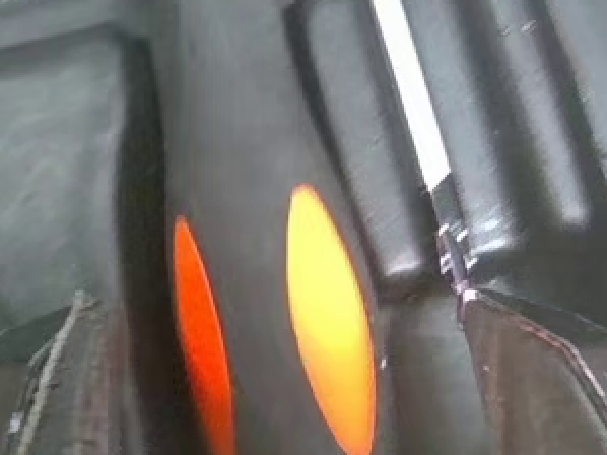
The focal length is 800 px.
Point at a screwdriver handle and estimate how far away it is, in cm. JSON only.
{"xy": [266, 334], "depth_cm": 9.6}
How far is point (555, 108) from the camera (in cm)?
10.4
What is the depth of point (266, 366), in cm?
9.6
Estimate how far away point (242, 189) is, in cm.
10.0
